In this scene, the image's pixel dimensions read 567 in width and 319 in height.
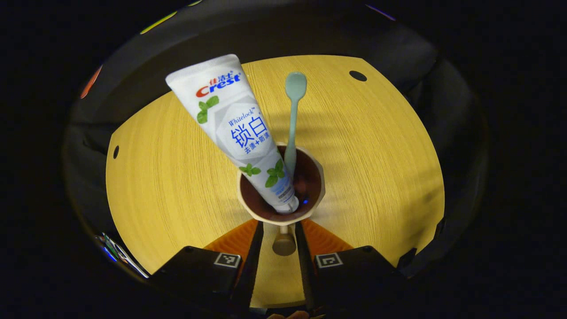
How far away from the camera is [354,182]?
0.717ft

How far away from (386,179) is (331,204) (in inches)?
4.91

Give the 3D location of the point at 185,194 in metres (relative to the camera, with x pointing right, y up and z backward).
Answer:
(-0.190, -0.072, -0.224)

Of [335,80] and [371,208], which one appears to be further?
[335,80]

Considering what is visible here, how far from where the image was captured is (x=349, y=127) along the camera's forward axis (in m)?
0.248

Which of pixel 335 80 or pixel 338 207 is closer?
pixel 338 207

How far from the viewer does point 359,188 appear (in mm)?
215

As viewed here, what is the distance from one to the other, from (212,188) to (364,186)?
26.9 centimetres

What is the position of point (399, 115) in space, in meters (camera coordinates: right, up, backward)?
(0.305, 0.138, -0.256)

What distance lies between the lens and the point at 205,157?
0.242 metres

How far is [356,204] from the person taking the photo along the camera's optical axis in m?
0.208

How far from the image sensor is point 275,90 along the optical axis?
278 millimetres

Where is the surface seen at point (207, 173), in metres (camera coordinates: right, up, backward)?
(-0.139, -0.022, -0.234)

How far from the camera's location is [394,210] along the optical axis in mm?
198

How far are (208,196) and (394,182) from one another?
0.356 meters

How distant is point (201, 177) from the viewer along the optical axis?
0.760ft

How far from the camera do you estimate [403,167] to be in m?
0.220

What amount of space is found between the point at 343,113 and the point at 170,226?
1.511ft

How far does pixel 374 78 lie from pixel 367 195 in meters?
0.402

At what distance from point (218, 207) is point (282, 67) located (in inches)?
15.92
